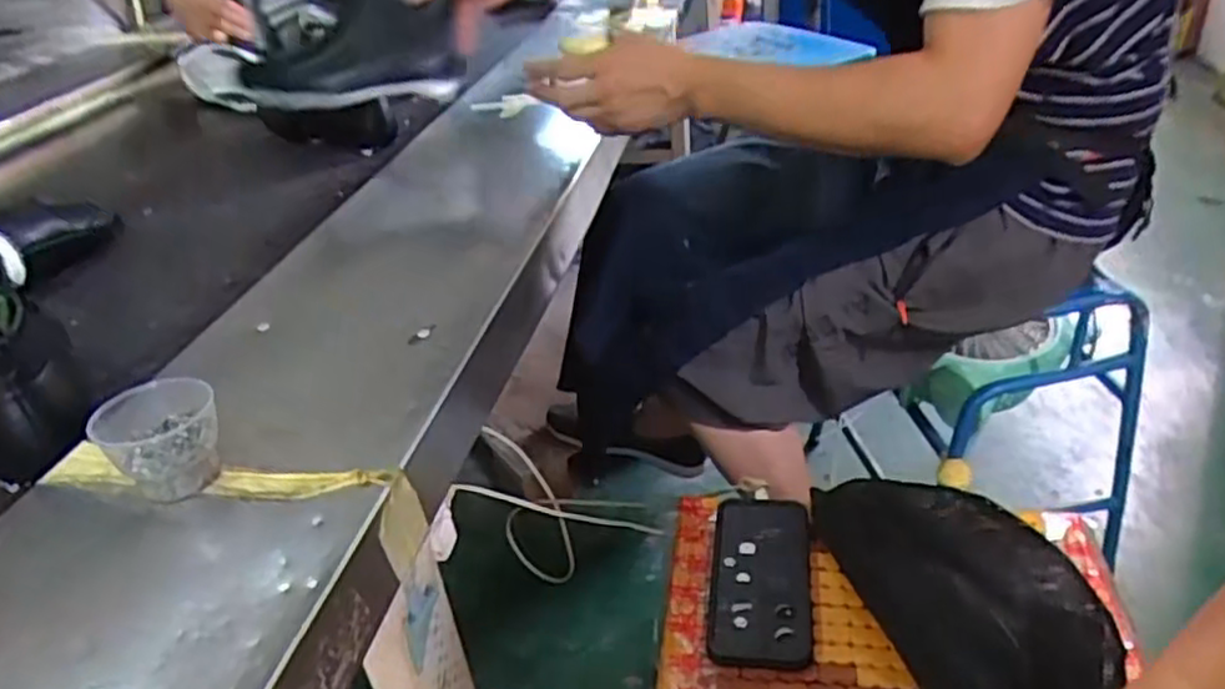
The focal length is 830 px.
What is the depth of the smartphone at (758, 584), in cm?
69.4
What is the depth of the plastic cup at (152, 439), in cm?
48.2
